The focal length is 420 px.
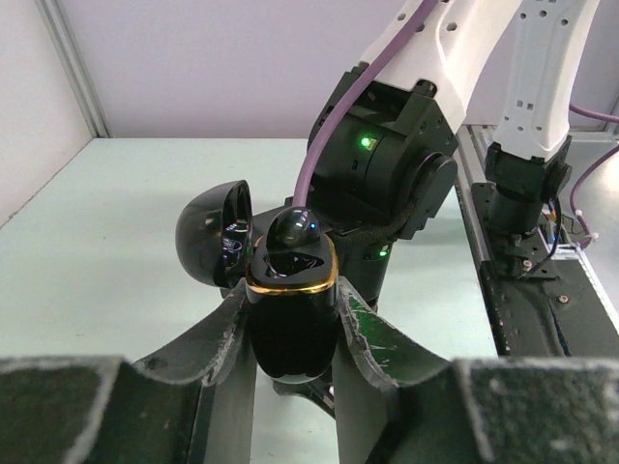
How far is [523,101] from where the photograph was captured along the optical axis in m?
0.427

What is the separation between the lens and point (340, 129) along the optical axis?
0.254 meters

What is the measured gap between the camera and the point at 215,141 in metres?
0.822

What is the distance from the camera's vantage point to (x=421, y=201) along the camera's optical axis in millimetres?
247

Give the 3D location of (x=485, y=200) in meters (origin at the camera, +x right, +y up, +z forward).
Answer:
(0.259, 0.046, 0.617)

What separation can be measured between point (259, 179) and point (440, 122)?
0.491 metres

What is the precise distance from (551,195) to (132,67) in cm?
76.2

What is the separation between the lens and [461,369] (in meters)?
0.033

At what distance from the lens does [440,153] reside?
24.8cm

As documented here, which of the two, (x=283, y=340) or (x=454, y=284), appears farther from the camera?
(x=454, y=284)

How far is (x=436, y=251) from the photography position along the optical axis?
1.826ft

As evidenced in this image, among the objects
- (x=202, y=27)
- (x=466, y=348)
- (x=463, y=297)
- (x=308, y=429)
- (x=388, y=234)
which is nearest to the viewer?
(x=388, y=234)

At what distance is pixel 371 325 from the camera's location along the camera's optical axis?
9.4 cm

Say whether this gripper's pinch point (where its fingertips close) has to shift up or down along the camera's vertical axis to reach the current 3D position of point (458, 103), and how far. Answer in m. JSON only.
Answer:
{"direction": "up", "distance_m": 0.097}

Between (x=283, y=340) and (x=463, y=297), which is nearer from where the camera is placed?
(x=283, y=340)

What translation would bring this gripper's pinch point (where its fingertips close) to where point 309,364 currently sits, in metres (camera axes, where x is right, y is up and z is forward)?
(0.004, -0.015, -0.043)

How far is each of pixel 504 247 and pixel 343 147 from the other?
1.212 feet

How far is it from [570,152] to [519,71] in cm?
40.6

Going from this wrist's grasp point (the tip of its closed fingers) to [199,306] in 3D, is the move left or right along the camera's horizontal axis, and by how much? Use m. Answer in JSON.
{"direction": "left", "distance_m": 0.129}

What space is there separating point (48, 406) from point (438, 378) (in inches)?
1.19

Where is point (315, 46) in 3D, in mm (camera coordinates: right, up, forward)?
(11, 333, 747)

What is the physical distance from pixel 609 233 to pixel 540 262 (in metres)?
0.142

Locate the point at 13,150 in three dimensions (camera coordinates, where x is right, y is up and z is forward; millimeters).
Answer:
(-494, 136, 680)

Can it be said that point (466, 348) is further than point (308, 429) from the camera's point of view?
Yes

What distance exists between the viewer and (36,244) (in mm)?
610

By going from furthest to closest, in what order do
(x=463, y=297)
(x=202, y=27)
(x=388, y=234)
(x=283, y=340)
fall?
1. (x=202, y=27)
2. (x=463, y=297)
3. (x=388, y=234)
4. (x=283, y=340)

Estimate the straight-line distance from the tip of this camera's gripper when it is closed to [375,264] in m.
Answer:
0.140
